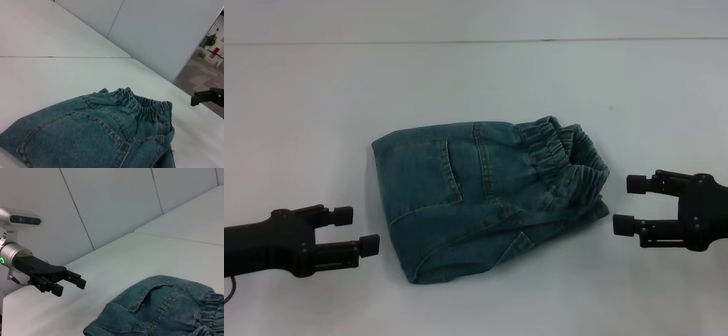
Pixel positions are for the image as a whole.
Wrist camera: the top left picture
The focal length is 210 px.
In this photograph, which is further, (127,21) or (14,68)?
(127,21)

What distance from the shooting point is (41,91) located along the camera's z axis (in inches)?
16.10

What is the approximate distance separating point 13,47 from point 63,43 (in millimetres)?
197

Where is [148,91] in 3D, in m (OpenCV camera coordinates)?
(0.122, 0.019, 0.666)

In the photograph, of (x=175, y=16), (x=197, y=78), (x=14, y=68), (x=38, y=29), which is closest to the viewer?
(x=14, y=68)

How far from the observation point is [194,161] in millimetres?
439

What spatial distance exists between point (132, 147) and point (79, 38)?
1.858ft

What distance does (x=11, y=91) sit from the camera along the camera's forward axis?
37.1 centimetres

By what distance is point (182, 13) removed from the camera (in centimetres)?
80.8

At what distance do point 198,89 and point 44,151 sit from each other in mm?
3672

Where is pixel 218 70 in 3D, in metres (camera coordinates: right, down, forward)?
(2.975, -0.390, 5.903)

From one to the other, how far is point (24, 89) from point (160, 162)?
0.27m

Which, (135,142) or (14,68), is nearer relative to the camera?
(135,142)

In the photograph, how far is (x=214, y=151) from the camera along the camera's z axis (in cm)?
51.6

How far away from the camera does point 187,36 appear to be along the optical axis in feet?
2.67

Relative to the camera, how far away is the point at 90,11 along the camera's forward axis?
1.04 meters

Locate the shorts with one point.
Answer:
(95, 133)

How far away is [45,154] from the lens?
0.28 m
